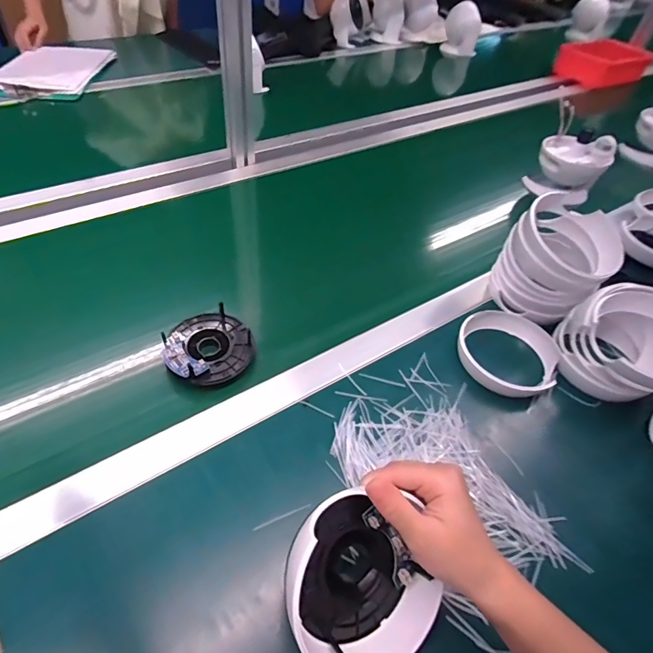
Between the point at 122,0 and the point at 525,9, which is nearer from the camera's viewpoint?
the point at 122,0

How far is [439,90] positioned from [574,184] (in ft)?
3.065

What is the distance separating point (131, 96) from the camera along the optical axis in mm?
1363

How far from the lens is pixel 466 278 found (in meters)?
0.818

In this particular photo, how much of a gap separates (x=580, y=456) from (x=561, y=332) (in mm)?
146

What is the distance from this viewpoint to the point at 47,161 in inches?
47.99

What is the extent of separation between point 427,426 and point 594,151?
2.179 feet

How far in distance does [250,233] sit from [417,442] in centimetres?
66.8

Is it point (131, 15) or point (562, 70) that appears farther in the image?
point (562, 70)

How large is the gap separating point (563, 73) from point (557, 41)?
0.645 metres

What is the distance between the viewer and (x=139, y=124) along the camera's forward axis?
146.2 cm

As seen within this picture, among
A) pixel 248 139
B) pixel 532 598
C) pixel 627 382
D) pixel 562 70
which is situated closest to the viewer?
pixel 532 598

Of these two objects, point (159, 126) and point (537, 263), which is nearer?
point (537, 263)

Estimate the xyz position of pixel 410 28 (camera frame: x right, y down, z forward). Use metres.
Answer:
(0.290, -1.049, 1.445)

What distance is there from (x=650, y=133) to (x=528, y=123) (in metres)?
0.333

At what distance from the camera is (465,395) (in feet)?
1.595

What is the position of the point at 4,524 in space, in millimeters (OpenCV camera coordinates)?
(-413, 254, 511)

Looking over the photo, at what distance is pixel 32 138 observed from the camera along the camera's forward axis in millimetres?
1159

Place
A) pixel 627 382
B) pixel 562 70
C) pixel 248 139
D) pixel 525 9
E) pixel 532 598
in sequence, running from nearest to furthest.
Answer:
pixel 532 598
pixel 627 382
pixel 248 139
pixel 562 70
pixel 525 9

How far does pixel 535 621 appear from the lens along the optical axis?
272 mm

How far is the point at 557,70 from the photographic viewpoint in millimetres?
1382

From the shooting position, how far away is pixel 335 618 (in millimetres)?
293

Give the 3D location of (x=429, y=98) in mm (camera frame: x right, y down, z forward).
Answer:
(379, -849, 1538)
